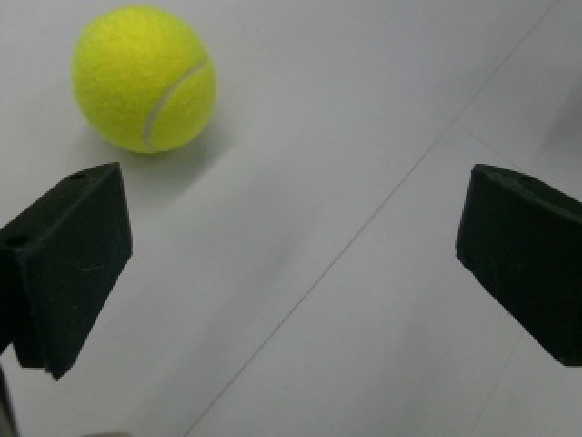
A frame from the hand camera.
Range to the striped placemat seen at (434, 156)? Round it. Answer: I can't tell, because I don't see any striped placemat.
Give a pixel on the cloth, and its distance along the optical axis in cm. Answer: I can't tell, because I don't see any cloth.
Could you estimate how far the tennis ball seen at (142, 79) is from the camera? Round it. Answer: 16 cm
